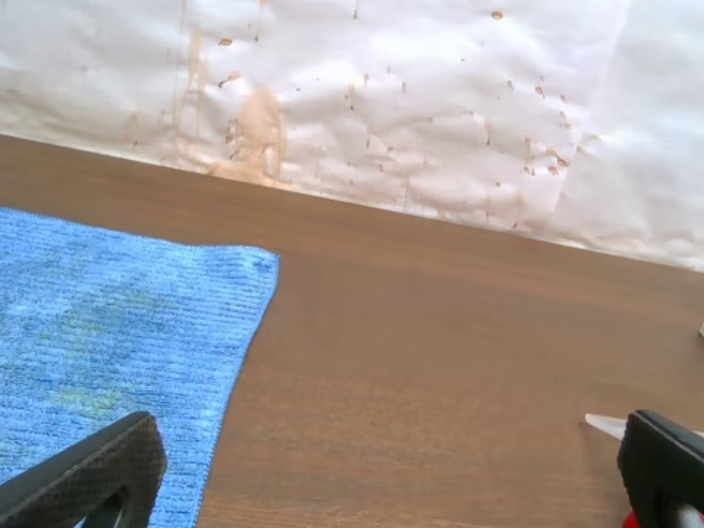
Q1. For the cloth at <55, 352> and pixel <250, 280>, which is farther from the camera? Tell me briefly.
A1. Pixel <250, 280> is the more distant one.

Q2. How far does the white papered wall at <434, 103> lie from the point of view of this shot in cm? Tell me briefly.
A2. Looks like 56.1 cm.

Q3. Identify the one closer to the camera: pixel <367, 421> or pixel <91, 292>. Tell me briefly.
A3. Pixel <367, 421> is closer to the camera.

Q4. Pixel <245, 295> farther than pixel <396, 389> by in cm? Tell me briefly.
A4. Just about 5.8 cm.

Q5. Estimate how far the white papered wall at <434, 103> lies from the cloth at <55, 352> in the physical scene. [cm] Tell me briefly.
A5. I'd say 45.3 cm.

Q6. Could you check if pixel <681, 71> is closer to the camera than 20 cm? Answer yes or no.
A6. no

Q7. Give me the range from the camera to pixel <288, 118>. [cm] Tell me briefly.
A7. Depth: 57.9 cm.

